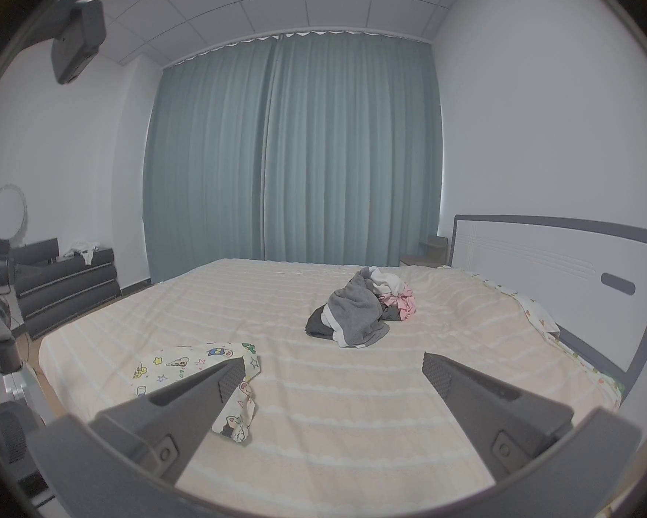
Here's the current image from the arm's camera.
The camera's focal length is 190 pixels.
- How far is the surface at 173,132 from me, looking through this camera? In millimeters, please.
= 1587
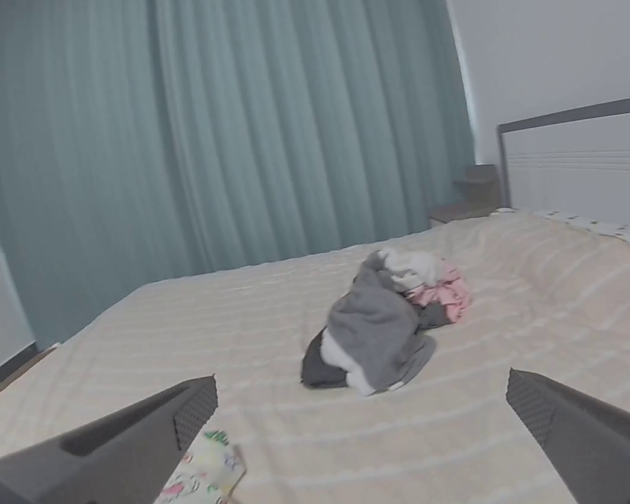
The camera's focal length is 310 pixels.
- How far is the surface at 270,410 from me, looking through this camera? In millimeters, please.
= 525
